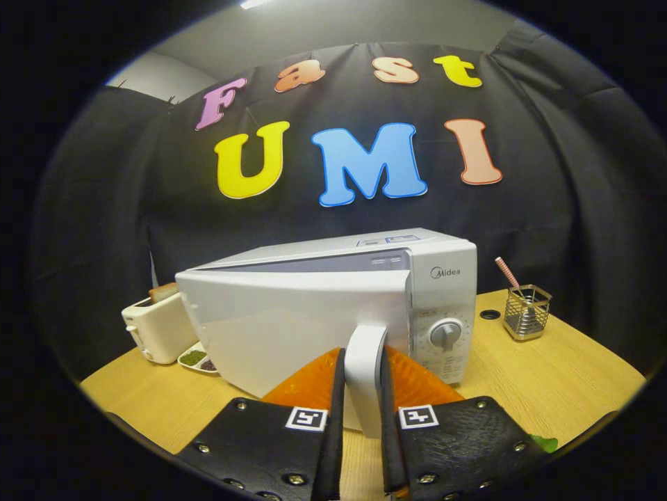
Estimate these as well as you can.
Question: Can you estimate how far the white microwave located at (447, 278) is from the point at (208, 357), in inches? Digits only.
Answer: 21.1

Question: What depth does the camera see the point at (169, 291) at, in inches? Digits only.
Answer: 18.8

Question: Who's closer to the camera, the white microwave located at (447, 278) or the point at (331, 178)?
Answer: white microwave located at (447, 278)

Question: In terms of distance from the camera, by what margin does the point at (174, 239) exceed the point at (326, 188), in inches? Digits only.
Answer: 4.5

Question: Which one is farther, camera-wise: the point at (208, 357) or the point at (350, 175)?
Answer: point at (350, 175)

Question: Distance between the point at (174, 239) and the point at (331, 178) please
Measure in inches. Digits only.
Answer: 28.3

